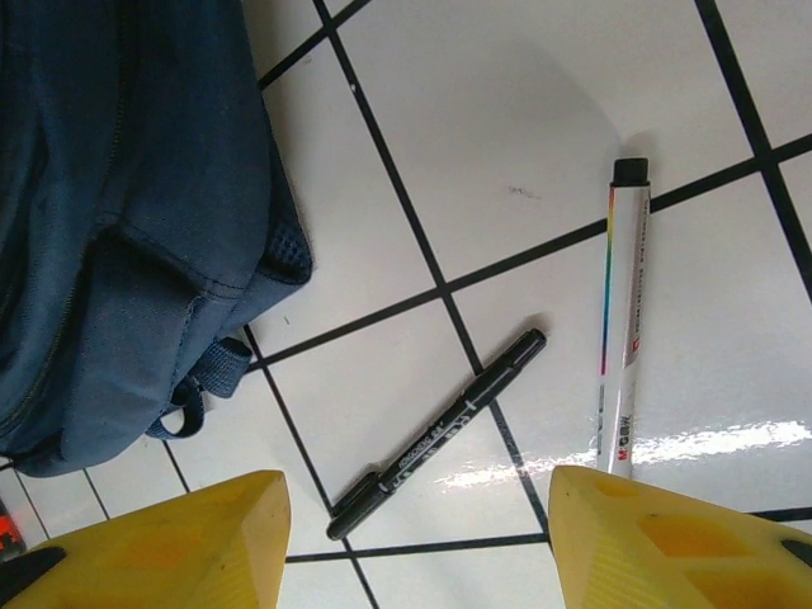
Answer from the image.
**If the pale-barrelled pen at 617,317 were pushed to the left in the image, would it end up nearer the photo's centre? Answer in JSON.**
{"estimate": "yes"}

**On which side should I place a label so it sits over the pale-barrelled pen at 617,317, left or right? Answer in JSON.**
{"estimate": "right"}

